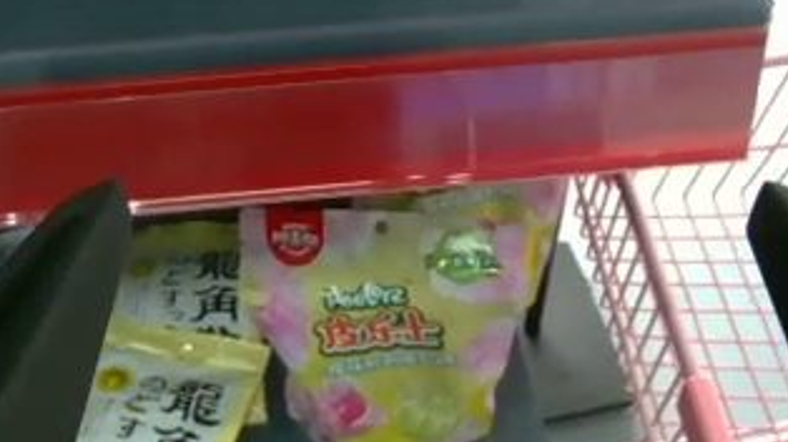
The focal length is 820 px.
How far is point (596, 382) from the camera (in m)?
1.179
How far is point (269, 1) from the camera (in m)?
0.246
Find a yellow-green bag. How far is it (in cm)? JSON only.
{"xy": [387, 322], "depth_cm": 49.7}
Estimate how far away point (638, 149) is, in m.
0.250
